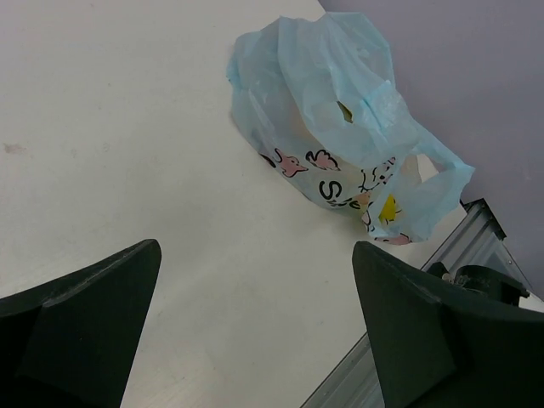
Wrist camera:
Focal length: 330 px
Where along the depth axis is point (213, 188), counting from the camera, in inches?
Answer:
18.0 in
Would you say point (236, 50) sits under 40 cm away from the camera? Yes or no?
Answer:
no
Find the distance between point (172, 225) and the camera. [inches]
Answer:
16.4 in
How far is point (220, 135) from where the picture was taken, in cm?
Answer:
49.4 cm
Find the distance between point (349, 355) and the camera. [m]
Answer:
0.455 m
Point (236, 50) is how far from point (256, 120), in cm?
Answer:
15.2 cm
